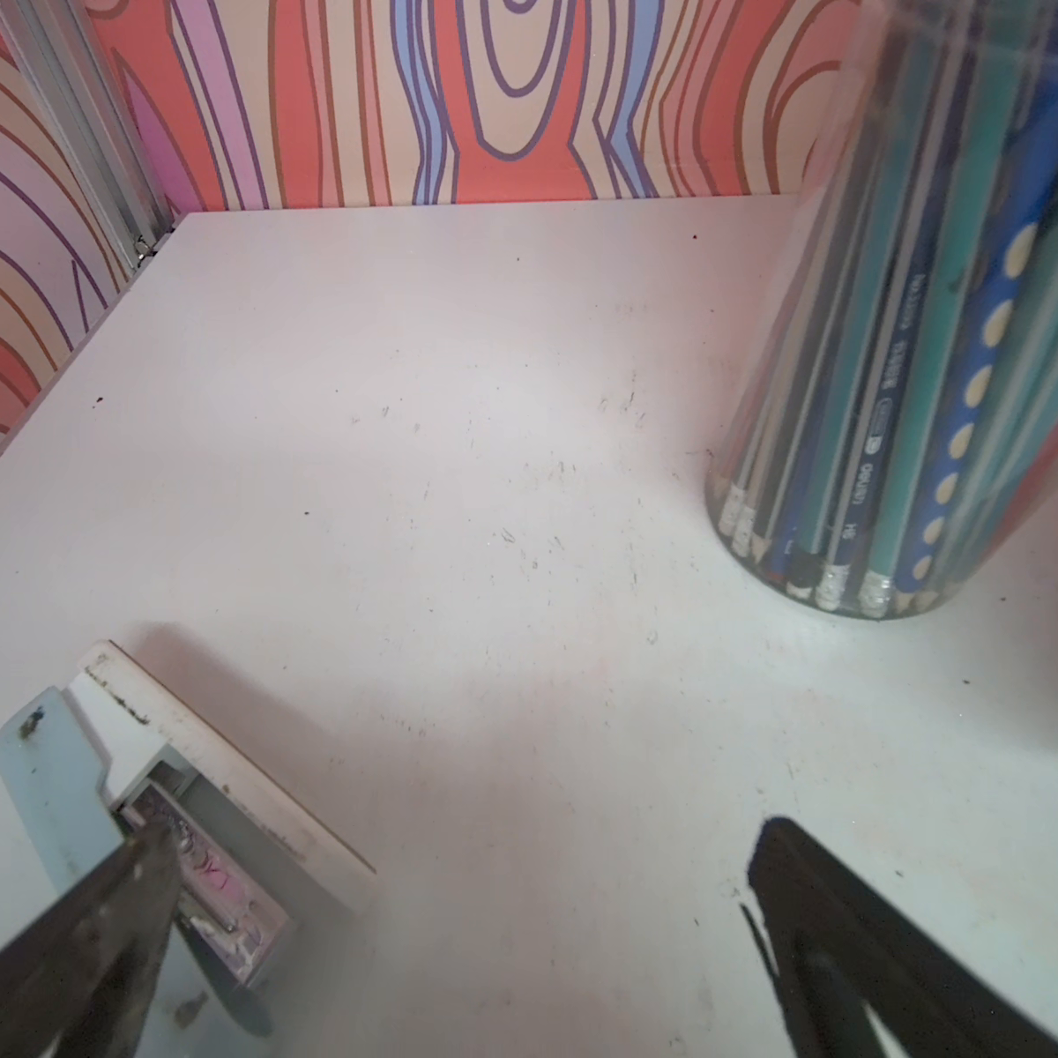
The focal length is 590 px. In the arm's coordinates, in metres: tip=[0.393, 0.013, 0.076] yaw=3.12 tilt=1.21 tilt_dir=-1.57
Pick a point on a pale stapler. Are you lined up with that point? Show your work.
Pale stapler: at (204, 778)
Spot straight below the gripper: (478, 933)
Gap right in the image ≈ -0.067 m
Gap up in the image ≈ 0.028 m
Image right, in the arm's axes = (cos(yaw), sin(yaw)) = (cos(3.12), sin(3.12)) = (-1.000, 0.022)
Image up, in the arm's axes = (-sin(yaw), cos(yaw)) = (-0.022, -1.000)
Move = gap right * image right + gap up * image up = -0.067 * (-1.000, 0.022) + 0.028 * (-0.022, -1.000) = (0.066, -0.029) m
Goal = tip + move = (0.393, 0.013) + (0.066, -0.029) = (0.459, -0.016) m
Length of the move = sqrt(0.066^2 + (-0.029)^2) = 0.072 m
Lined up (within 0.02 m)? 0.072 >= 0.02, so no
